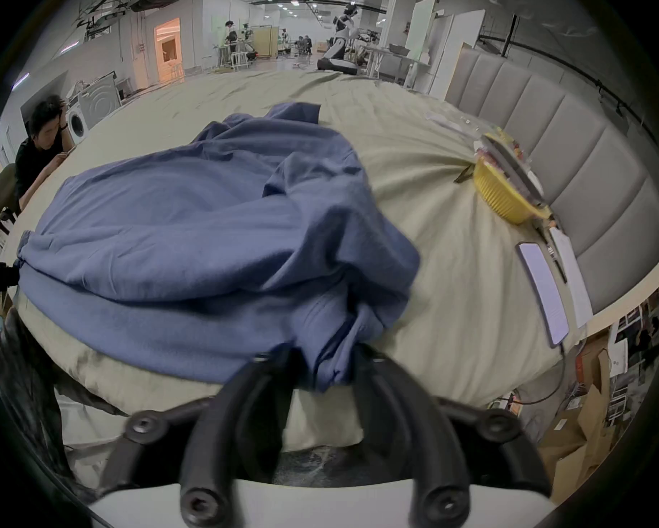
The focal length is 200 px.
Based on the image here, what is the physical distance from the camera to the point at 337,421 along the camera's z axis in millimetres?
108

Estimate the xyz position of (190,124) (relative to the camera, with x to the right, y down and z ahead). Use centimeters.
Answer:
(-26.4, -26.4, 26.7)

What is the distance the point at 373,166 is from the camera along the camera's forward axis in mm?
243

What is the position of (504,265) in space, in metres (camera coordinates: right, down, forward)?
(0.223, 0.003, 0.198)

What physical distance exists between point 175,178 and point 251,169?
0.133m

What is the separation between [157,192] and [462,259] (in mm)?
423

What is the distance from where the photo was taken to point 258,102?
13.09 inches

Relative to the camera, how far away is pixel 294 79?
489mm

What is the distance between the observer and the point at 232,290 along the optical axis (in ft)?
0.557

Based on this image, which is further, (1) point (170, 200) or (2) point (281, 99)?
(2) point (281, 99)

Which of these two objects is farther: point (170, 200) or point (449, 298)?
point (170, 200)

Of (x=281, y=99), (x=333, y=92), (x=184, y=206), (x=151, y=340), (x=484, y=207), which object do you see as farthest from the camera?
(x=333, y=92)

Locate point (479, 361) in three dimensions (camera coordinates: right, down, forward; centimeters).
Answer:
(13.3, 8.7, 13.6)

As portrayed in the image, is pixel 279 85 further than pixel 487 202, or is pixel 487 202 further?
pixel 279 85

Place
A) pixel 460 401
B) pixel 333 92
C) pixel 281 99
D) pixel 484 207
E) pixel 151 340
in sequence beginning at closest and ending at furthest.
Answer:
pixel 460 401, pixel 151 340, pixel 484 207, pixel 281 99, pixel 333 92

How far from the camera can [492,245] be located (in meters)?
0.210

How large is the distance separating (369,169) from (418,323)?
19.2 cm

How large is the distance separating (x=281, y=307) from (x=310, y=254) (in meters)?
0.057

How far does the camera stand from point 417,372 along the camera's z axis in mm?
130

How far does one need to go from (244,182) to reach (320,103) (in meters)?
0.274

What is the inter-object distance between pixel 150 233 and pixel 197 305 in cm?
11.6

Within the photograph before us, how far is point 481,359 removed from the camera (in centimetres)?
13.7

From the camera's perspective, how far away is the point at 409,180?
240 millimetres
